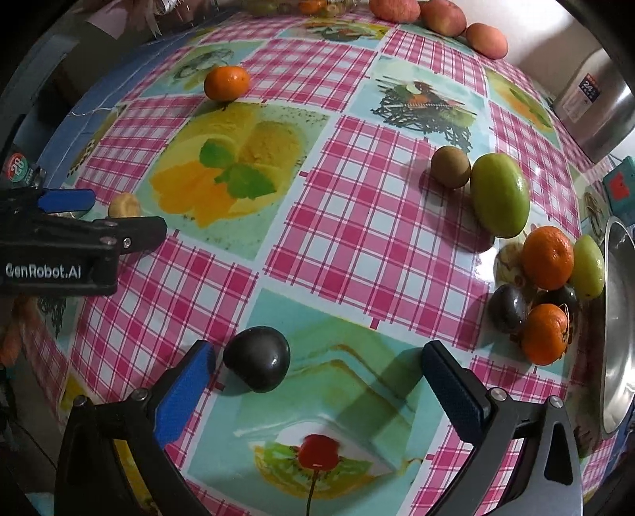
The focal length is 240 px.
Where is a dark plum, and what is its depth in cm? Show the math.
Location: (257, 364)
Edge pixels: (236, 334), (284, 378)
Size in pixels = √((284 − 236)² + (378 − 334)²) = 65 px
True size ≈ 2.6 cm
Distance from the camera = focal length × true size ÷ size in pixels = 240 × 2.6 ÷ 65 = 9.6 cm
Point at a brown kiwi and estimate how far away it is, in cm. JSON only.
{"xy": [450, 167], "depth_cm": 11.3}
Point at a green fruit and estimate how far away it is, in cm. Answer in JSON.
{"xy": [500, 195], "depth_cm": 9.7}
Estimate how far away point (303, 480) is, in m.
0.090
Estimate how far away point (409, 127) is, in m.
0.142
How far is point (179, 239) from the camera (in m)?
0.125
